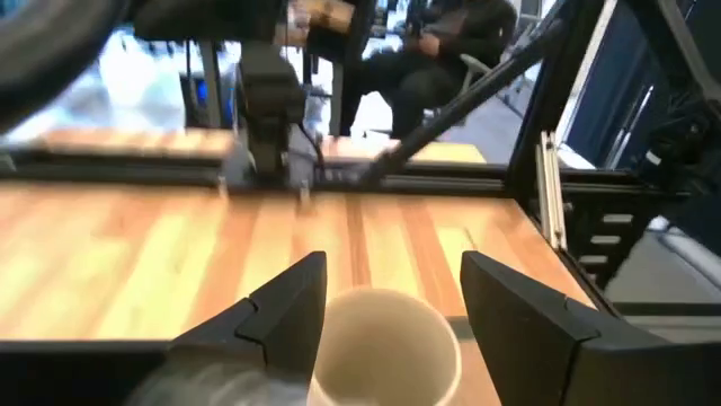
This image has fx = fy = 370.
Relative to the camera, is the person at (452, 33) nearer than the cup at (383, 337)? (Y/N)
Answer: N
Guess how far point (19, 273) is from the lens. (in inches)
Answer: 14.0 in
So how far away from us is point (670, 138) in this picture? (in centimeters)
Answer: 52.9 cm
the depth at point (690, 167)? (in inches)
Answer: 20.9 in
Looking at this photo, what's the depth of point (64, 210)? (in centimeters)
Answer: 44.2 cm
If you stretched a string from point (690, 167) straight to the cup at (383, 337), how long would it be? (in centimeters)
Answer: 56.9 cm
